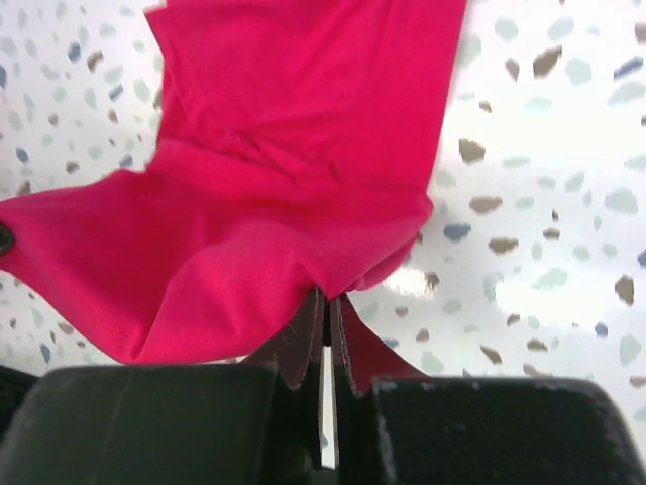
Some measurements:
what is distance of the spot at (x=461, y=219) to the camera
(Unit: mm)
280 mm

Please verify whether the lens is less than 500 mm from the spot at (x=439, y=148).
Yes

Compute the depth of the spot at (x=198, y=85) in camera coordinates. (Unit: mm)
304 mm

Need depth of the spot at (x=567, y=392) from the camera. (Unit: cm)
3.2 cm

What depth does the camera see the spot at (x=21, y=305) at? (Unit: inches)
16.2 in

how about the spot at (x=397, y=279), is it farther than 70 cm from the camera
No

